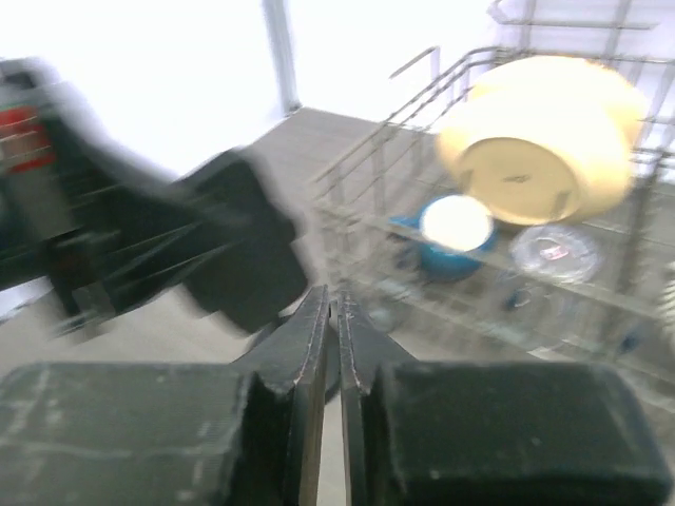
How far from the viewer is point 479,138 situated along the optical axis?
42.3 centimetres

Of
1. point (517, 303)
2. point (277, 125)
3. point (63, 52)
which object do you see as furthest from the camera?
point (277, 125)

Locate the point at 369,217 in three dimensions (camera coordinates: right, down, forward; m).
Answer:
(0.026, -0.030, 0.356)

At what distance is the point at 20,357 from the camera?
483 millimetres

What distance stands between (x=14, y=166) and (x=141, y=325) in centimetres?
40.5

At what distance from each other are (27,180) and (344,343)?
0.412ft

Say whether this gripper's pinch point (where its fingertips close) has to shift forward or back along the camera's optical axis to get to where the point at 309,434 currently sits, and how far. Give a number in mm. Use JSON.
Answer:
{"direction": "back", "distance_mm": 95}

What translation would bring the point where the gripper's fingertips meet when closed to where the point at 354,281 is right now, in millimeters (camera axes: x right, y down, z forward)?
(20, 14, 303)

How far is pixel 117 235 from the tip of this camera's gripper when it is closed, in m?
0.10

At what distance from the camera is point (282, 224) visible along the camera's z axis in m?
0.26

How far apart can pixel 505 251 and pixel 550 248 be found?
6.80 inches

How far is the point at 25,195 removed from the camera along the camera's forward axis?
0.14 metres

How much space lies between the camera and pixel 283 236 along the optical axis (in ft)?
0.89

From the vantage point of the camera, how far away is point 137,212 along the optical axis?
186mm

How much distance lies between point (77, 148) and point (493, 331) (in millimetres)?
318

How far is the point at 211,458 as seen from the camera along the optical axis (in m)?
0.03

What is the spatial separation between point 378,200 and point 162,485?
1.993ft

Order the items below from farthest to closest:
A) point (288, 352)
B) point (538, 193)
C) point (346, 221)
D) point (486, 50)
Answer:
point (486, 50) > point (538, 193) > point (346, 221) > point (288, 352)

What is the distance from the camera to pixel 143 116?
66.2 cm

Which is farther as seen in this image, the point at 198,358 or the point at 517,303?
the point at 198,358

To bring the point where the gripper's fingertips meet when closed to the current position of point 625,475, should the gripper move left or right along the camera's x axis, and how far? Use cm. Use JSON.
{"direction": "right", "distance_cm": 2.3}

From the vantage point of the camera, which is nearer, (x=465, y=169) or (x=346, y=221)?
(x=346, y=221)

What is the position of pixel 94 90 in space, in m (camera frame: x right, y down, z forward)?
(-0.352, -0.234, 0.588)

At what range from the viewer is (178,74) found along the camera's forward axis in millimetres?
684

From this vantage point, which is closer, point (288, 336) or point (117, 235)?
point (288, 336)

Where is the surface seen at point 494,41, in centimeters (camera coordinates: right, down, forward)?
(24.4, -33.2, 64.4)

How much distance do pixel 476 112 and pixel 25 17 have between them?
0.55m
